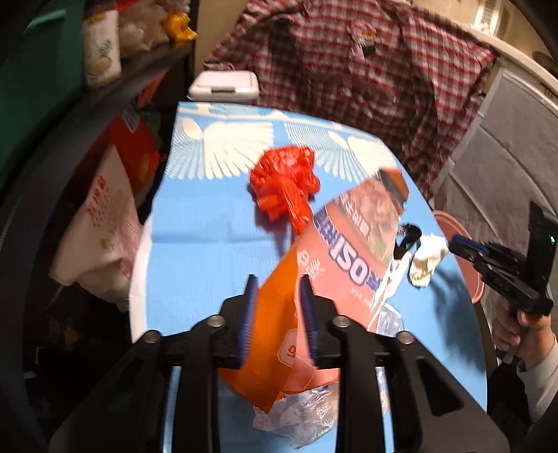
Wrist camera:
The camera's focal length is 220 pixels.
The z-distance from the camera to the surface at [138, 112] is 365 millimeters.
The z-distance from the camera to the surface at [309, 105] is 705 millimeters.
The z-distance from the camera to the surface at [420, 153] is 560 millimeters.
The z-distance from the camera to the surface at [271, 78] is 620 millimeters.
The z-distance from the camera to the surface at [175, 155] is 309 millimeters.
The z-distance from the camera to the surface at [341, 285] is 182 millimeters.
